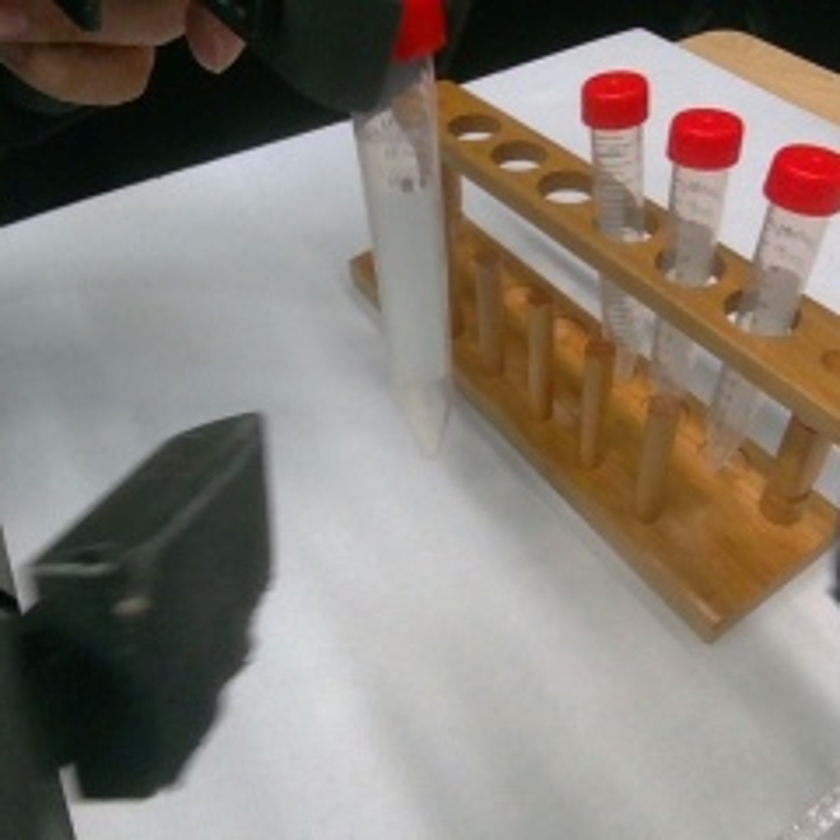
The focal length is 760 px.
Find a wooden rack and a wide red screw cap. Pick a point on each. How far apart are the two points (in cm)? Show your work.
Wooden rack: pixel (719, 533), depth ~ 26.0 cm
Wide red screw cap: pixel (705, 148), depth ~ 21.4 cm
Offset across the image ~ 11.7 cm
Depth offset = 26.0 - 21.4 = 4.6 cm
Total distance = sqrt(offset across the image**2 + depth offset**2) = sqrt(11.7**2 + 4.6**2) = 12.6 cm
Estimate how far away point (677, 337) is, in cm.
26.1
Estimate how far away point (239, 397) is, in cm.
33.3
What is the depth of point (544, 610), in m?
0.260
